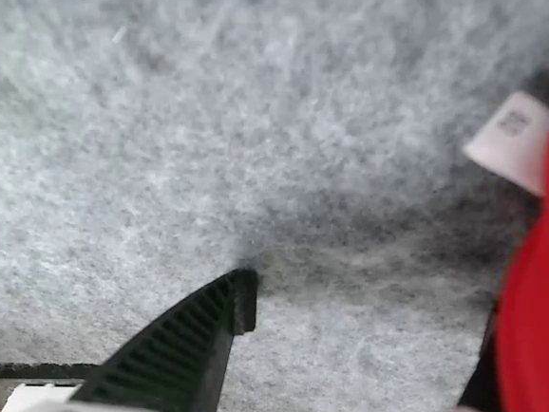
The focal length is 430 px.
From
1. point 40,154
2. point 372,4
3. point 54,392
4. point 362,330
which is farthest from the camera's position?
point 54,392

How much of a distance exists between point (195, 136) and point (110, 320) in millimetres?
80

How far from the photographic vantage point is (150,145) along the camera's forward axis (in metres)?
0.083

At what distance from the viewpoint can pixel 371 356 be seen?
0.398ft

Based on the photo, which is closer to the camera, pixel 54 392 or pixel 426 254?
pixel 426 254

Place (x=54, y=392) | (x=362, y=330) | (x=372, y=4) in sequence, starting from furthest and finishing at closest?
(x=54, y=392)
(x=362, y=330)
(x=372, y=4)

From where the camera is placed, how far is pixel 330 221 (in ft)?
0.291

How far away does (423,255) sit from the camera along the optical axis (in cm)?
9.1

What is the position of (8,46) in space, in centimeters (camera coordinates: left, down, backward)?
(4.5, -2.7, -7.4)

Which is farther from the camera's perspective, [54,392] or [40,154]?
[54,392]

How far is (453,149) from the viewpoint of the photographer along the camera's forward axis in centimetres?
7.2

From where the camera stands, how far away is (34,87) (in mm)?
79

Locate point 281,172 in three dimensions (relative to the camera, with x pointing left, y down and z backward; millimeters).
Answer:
(-1, -6, -82)

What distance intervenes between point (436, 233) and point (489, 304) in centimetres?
2.7

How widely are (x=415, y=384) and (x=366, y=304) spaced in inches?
1.63

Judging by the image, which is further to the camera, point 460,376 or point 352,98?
point 460,376

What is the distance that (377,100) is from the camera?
0.069 meters

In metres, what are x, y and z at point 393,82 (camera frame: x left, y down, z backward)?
(-0.019, -0.019, -0.066)

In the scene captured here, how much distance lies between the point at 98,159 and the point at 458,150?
0.226ft

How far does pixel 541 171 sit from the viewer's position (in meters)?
0.072

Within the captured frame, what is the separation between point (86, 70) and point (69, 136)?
1.6 cm

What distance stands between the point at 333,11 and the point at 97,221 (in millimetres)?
72

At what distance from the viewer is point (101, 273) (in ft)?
0.384
